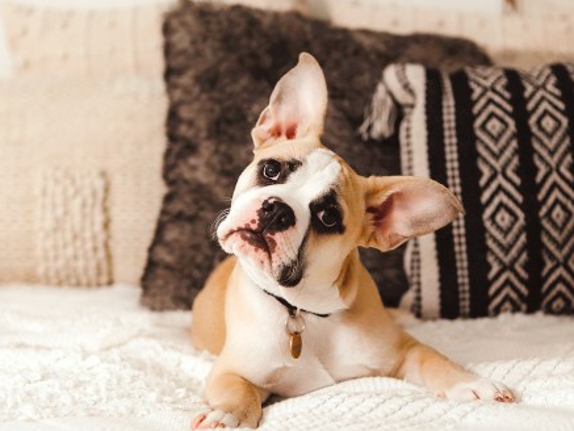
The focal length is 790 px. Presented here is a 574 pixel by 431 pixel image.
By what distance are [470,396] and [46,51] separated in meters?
1.44

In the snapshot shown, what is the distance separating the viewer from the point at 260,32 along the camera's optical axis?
68.2 inches

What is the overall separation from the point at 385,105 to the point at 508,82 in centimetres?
26

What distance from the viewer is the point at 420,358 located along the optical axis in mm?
1222

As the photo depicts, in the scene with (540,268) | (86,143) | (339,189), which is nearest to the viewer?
(339,189)

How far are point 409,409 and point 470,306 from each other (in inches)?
21.7

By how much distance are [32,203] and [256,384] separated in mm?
822

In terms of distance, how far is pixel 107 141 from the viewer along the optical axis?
1.81m

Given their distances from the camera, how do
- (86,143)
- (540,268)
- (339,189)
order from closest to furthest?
1. (339,189)
2. (540,268)
3. (86,143)

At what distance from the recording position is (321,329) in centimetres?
124

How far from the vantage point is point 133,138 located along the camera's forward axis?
5.94 feet

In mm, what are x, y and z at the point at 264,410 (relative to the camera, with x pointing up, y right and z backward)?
(-280, -32, -1142)

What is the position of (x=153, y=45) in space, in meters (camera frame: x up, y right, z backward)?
(0.43, -0.34, -2.02)

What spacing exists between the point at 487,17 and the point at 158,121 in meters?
0.91

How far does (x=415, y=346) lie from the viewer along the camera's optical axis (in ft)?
4.19

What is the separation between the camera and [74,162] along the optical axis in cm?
179

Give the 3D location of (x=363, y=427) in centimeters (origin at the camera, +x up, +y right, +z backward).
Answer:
(-26, 9, -96)

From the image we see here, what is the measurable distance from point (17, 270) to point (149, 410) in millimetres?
853

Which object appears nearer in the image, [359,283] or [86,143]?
[359,283]

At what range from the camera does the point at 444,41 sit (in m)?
1.82

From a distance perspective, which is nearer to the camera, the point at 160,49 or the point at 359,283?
the point at 359,283

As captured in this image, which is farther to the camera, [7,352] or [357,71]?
[357,71]

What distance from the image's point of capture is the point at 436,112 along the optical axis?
1602 mm
